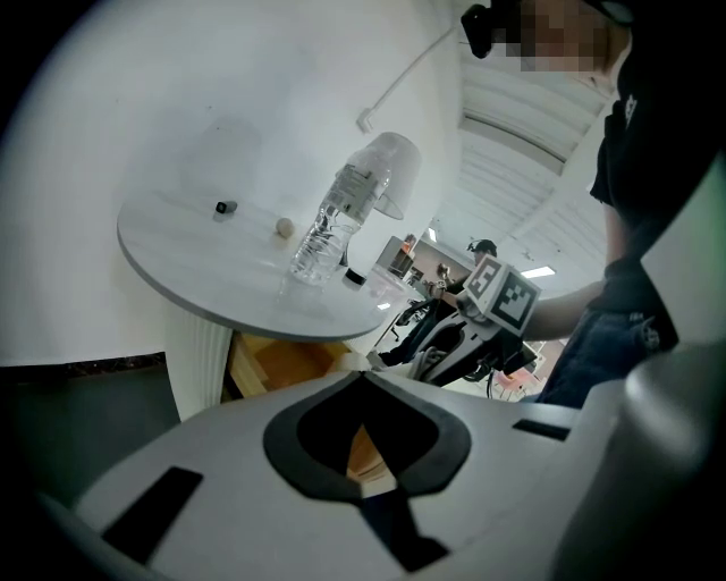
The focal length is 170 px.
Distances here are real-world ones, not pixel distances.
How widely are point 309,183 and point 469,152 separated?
2.198 m

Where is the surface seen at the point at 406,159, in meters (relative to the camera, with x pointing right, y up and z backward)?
(0.109, 0.309, -0.341)

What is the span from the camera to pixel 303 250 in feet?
0.692

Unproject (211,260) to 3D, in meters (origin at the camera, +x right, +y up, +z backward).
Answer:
(-0.149, 0.030, -0.138)

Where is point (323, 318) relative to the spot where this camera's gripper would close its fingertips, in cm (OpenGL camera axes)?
(-4.5, 2.4, -6.1)

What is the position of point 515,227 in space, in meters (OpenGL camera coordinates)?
(2.567, 1.037, -2.170)

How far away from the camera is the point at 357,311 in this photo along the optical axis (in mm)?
237

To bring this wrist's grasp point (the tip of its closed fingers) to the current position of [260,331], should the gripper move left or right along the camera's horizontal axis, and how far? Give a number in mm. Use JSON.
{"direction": "left", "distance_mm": 79}

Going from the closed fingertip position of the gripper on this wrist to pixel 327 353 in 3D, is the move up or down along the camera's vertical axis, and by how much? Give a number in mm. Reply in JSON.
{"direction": "down", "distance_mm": 100}

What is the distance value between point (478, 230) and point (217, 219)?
4.156m

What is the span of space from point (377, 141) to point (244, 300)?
447mm

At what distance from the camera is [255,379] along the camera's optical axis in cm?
19.3

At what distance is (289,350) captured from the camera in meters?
0.381

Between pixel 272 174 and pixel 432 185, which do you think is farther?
pixel 432 185

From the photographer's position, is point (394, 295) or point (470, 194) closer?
point (394, 295)

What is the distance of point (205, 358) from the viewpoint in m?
0.194

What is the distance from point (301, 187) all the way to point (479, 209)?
3.135 m

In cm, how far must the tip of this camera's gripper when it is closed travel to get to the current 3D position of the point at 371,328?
10.2

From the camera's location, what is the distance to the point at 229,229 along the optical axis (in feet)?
0.745

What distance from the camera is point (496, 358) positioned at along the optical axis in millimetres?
179

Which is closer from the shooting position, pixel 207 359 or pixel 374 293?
pixel 207 359

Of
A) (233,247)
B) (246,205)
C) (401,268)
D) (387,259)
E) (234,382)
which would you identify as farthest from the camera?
(401,268)

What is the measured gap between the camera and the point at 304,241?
21.2 centimetres

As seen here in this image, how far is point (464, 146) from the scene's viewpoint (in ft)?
4.990

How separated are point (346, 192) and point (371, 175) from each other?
3.6 centimetres

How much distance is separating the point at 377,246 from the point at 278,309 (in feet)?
4.455

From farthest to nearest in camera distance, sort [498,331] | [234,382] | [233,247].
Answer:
1. [234,382]
2. [233,247]
3. [498,331]
